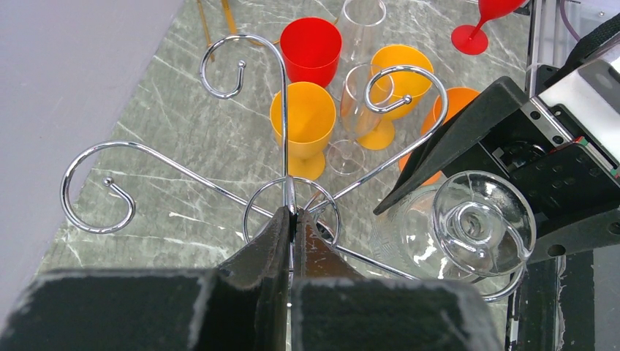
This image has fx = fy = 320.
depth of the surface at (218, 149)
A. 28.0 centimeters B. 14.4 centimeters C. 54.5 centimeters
C
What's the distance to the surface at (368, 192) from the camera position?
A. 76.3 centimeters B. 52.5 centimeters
B
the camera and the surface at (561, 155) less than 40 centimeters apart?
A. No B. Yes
B
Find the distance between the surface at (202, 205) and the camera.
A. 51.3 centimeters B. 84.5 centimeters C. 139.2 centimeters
A
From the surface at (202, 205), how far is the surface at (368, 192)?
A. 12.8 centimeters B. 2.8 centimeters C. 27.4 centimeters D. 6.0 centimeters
C
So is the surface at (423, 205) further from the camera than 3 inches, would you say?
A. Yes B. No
A
